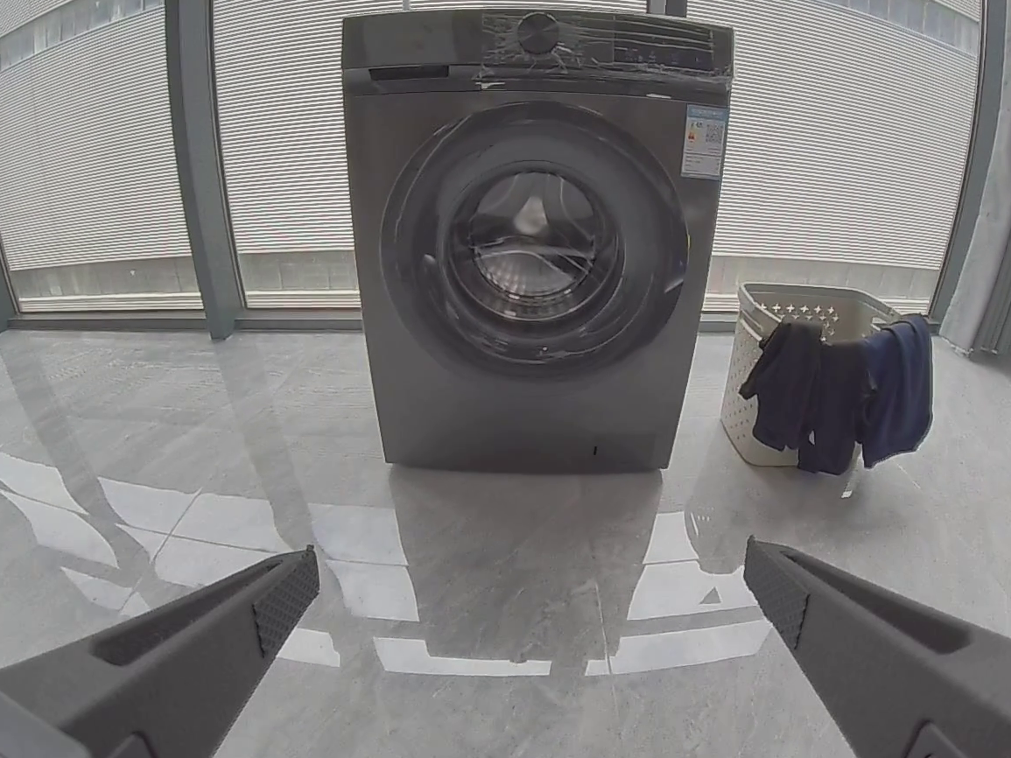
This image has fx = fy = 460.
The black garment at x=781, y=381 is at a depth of 0.77 m.
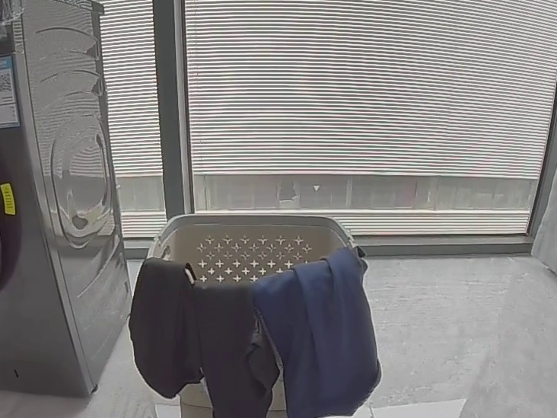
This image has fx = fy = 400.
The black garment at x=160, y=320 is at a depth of 0.65 m.
